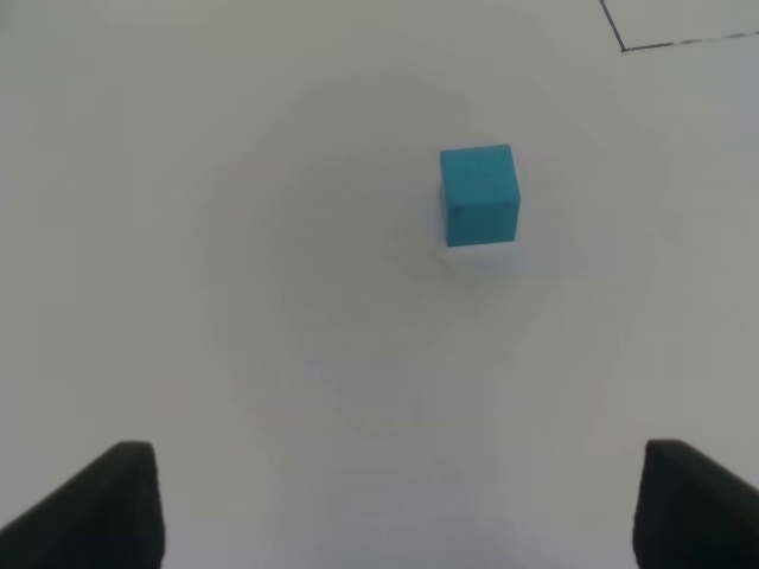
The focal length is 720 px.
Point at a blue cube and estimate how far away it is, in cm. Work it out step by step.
Pixel: (480, 195)
Edge pixels: (476, 147), (485, 244)
Size in the image = sqrt((485 - 476)**2 + (244 - 147)**2) = 97 px
Actual size ~ 5.5 cm
Depth = focal length * actual size / size in the image = 720 * 5.5 / 97 = 40.8 cm
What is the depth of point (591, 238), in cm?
41.3
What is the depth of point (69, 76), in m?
0.522
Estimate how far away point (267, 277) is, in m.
0.417
